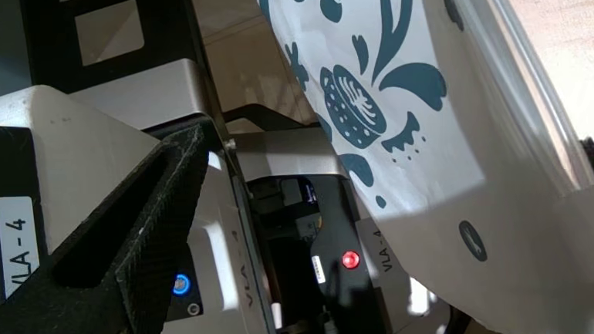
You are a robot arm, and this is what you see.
is the spot at x=408, y=308 closer than 2000 mm to the camera
[A] No
[B] Yes
Answer:
B
is the spot at x=593, y=29 closer than 100 mm to the camera
[A] No
[B] Yes
Answer:
A
is the spot at x=80, y=33 closer than 1200 mm to the camera
[A] No
[B] Yes
Answer:
B
is the spot at x=40, y=164 closer than 140 mm to the camera
[A] No
[B] Yes
Answer:
A
is the spot at x=261, y=136 closer than 330 mm to the camera
[A] Yes
[B] No
Answer:
B
is the spot at x=75, y=56 closer than 300 mm to the camera
[A] No
[B] Yes
Answer:
A
distance from camera to the spot at x=582, y=70?
[A] 228 mm
[B] 458 mm
Answer:
A
